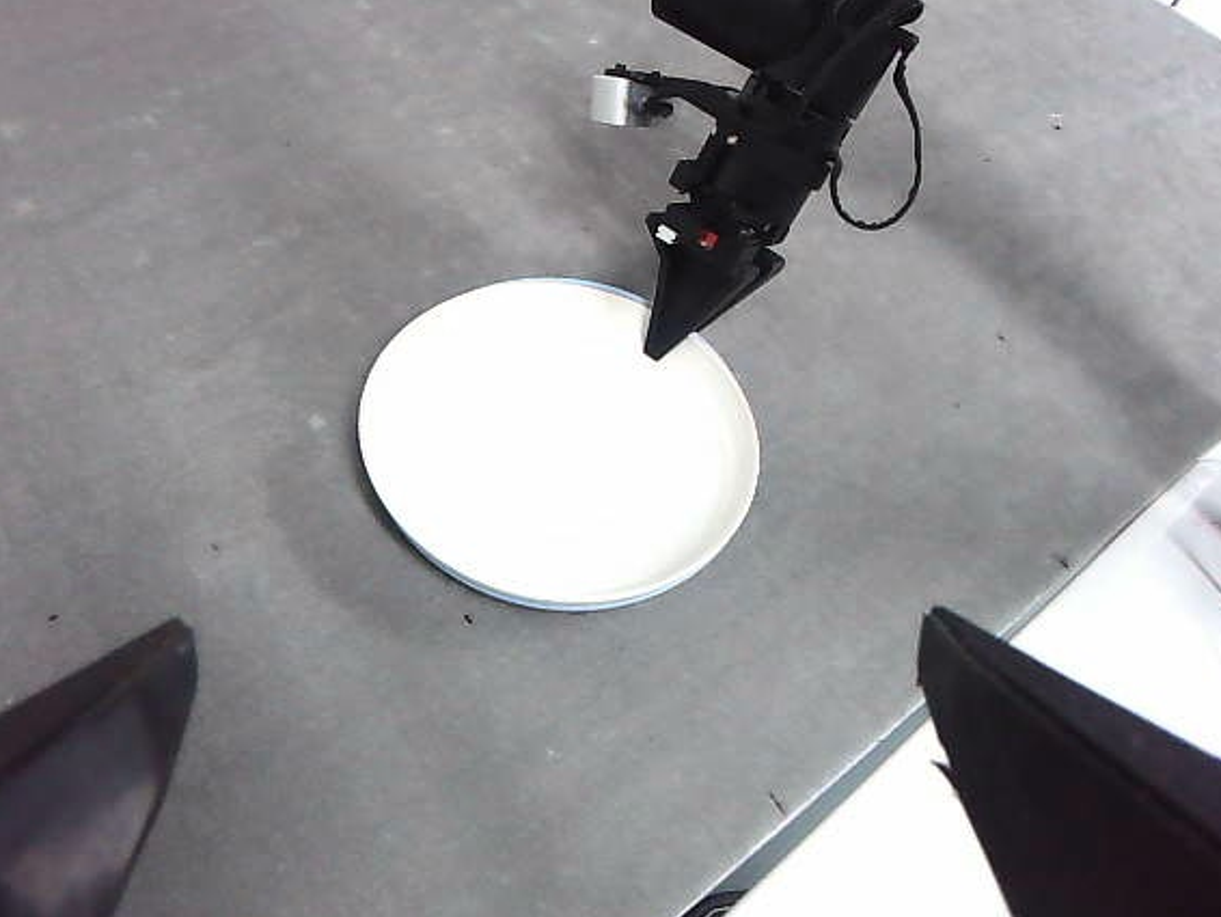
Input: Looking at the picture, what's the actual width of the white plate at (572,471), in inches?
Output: ~8.0 inches.
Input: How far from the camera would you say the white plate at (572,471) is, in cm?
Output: ~51.2 centimetres.
